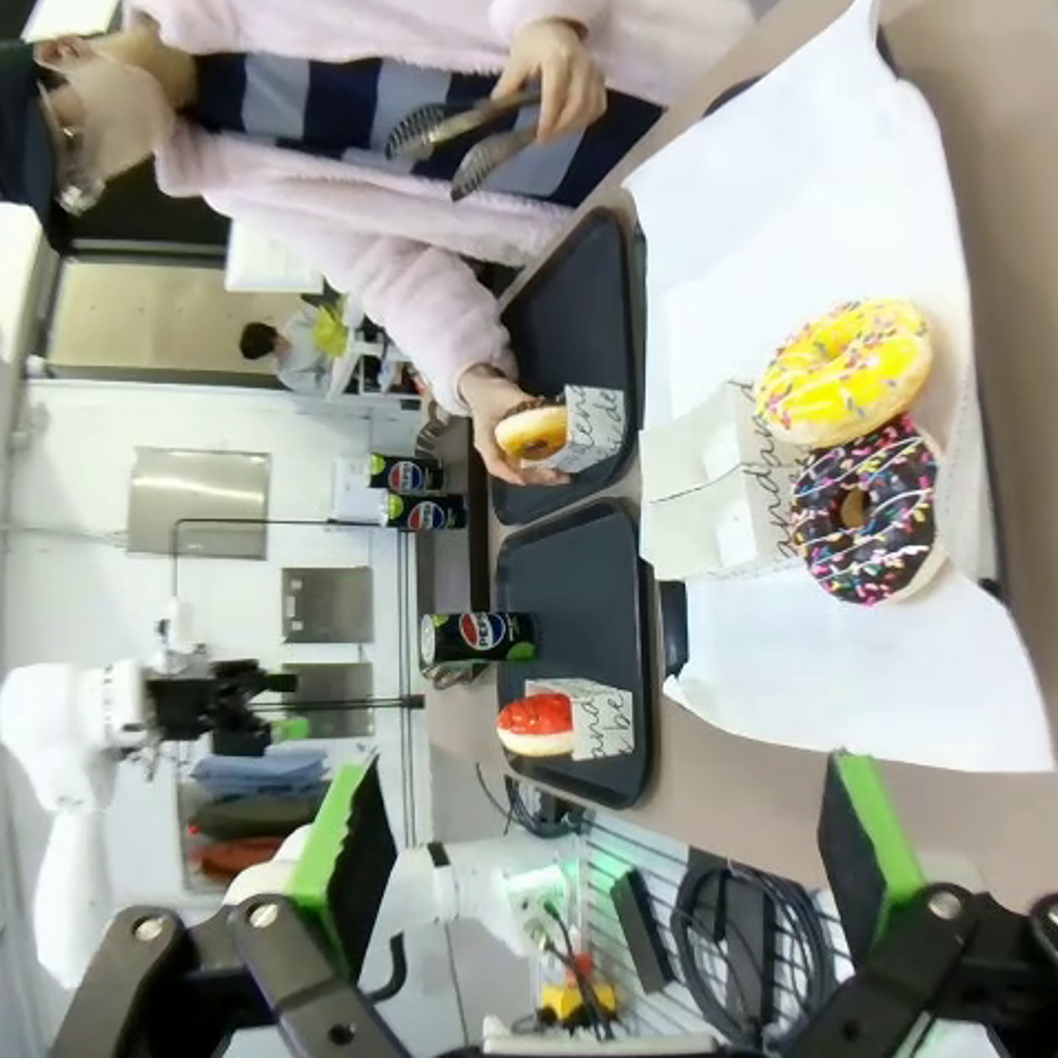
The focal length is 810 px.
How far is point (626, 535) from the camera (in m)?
0.621
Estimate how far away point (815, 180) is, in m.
0.415
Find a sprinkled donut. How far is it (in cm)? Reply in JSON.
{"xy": [861, 502], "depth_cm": 34.9}
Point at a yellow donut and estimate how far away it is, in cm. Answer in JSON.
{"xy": [852, 369], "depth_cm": 33.2}
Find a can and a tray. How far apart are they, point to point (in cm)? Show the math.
Can: at (469, 637), depth ≈ 73.0 cm
Tray: at (571, 571), depth ≈ 70.2 cm
Difference across the image ≈ 11.1 cm
Depth difference = 73.0 − 70.2 = 2.8 cm
Total distance = √(difference across the image² + depth difference²) = √(11.1² + 2.8²) = 11.4 cm
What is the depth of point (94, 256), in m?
3.712
